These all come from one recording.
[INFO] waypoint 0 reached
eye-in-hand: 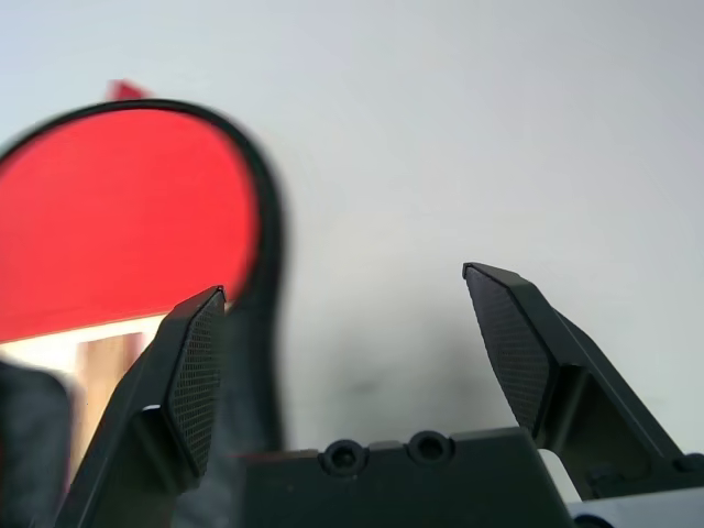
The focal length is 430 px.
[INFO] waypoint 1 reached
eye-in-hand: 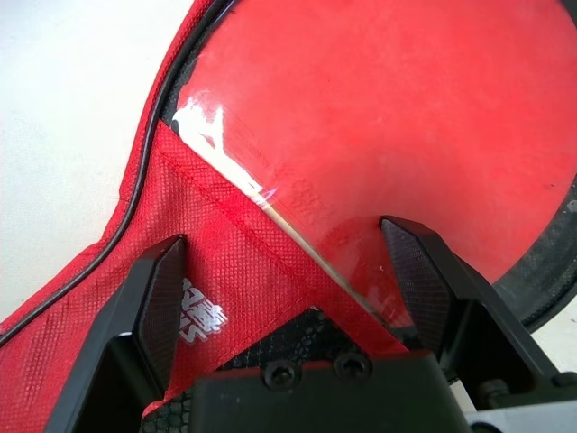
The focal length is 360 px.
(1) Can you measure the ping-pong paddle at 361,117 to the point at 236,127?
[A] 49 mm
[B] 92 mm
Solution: [A]
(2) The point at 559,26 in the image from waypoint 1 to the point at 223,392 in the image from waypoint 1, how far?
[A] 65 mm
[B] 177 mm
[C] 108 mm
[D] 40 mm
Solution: [B]
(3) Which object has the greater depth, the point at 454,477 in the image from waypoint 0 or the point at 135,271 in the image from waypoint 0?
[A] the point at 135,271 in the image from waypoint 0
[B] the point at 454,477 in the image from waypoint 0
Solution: [A]
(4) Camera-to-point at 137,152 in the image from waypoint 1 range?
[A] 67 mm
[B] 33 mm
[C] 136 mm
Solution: [C]
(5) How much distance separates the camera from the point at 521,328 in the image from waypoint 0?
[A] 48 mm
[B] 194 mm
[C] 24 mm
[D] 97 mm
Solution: [D]
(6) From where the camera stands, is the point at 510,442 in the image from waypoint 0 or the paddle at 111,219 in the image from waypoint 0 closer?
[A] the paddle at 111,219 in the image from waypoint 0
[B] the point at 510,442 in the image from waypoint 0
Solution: [B]
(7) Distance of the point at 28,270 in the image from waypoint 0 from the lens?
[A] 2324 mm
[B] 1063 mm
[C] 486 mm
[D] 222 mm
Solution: [D]
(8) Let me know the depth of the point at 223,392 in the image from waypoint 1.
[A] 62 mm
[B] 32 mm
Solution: [A]
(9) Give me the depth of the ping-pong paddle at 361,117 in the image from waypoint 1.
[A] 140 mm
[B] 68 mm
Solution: [A]
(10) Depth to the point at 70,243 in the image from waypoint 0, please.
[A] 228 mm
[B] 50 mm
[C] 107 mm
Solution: [A]
